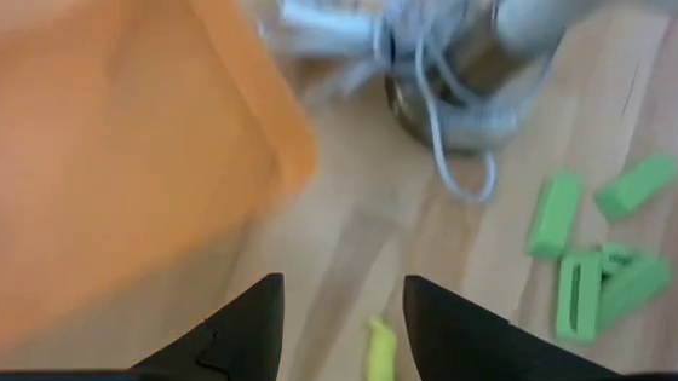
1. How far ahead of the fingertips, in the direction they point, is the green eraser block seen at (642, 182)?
16.6 centimeters
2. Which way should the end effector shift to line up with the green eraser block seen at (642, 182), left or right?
right
